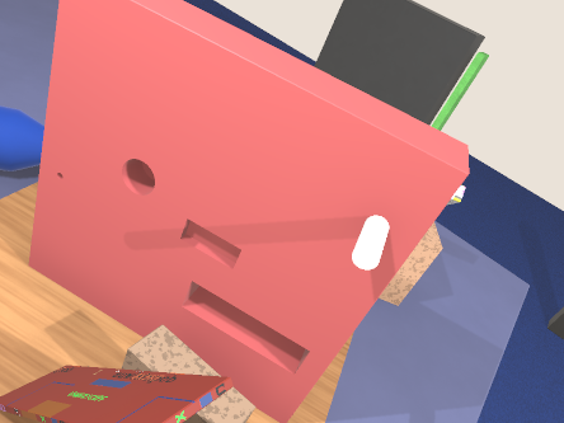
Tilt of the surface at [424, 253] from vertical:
0 degrees
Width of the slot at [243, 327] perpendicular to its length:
24 mm
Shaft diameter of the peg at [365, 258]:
12 mm
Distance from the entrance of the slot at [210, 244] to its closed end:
7 mm
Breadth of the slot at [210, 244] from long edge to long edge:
15 mm
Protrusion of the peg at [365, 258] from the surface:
31 mm
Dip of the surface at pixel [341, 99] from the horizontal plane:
1 degree
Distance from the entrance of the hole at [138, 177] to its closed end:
21 mm
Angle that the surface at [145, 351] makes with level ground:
1 degree
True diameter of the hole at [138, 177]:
22 mm
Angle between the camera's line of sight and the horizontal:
30 degrees
